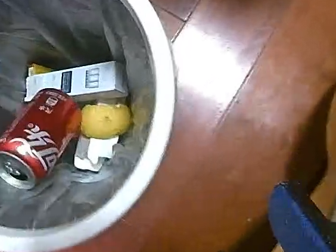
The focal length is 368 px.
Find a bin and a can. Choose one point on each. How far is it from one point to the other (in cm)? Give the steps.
Bin: pixel (32, 241), depth ≈ 24.7 cm
Can: pixel (38, 136), depth ≈ 36.5 cm
Difference in the image plane ≈ 6.3 cm
Depth difference = 36.5 - 24.7 = 11.8 cm
Distance = √(difference in the image plane² + depth difference²) = √(6.3² + 11.8²) = 13.4 cm
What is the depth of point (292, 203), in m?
0.092
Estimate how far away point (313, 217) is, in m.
0.083
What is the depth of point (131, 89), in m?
0.413
